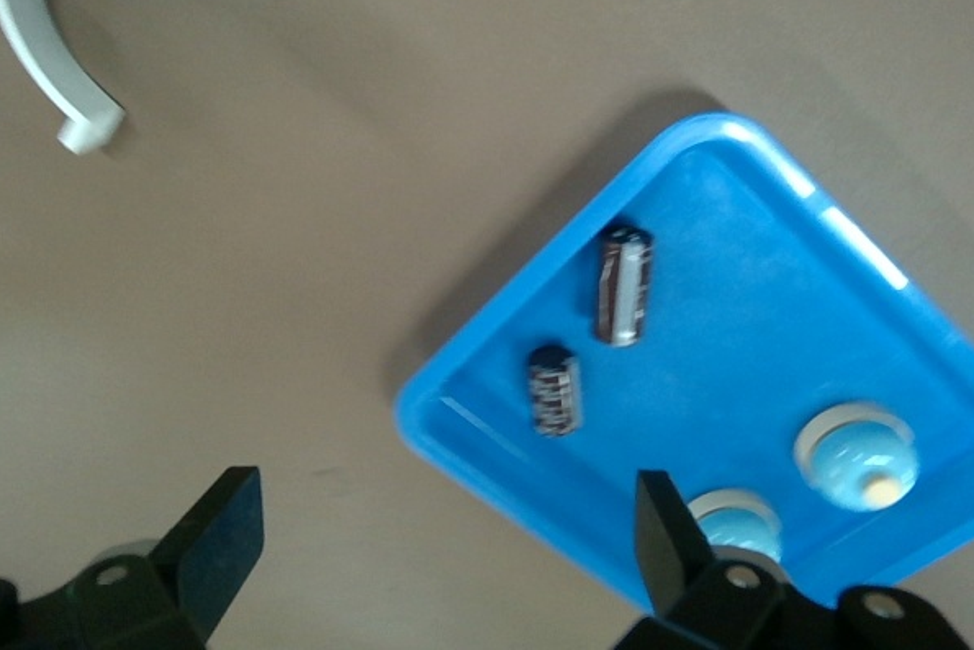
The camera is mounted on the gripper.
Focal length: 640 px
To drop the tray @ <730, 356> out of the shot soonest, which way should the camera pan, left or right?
left
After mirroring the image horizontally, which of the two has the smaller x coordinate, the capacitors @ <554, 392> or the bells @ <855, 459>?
the bells
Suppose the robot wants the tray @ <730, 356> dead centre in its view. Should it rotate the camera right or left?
right
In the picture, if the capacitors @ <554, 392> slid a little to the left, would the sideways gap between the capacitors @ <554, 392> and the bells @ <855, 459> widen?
yes
